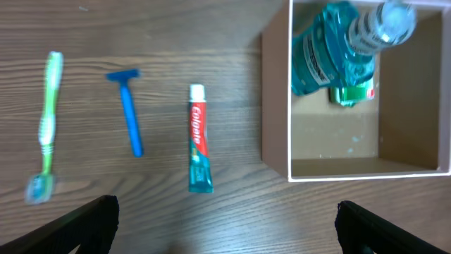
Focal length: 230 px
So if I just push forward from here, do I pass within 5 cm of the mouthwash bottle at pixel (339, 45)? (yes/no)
no
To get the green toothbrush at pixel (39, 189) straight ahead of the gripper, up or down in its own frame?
The gripper should go down.
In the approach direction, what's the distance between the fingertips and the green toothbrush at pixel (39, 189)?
Roughly 14.4 cm.
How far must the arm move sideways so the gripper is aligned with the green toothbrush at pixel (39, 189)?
22.7 cm left.
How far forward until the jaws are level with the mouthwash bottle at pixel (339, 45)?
13.7 cm ahead.
